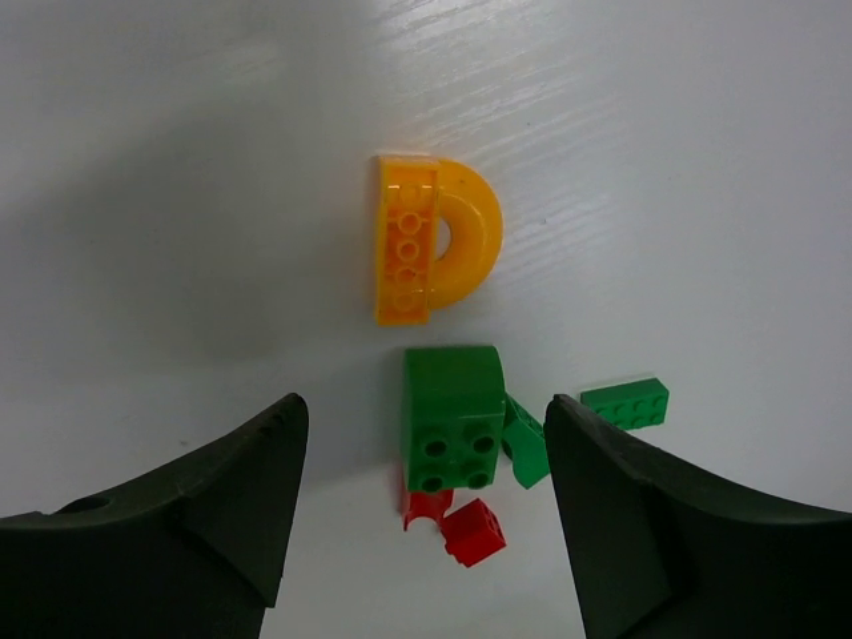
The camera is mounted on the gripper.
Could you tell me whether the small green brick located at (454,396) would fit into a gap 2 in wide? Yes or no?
yes
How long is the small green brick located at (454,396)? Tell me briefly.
Maybe 1.9 in.
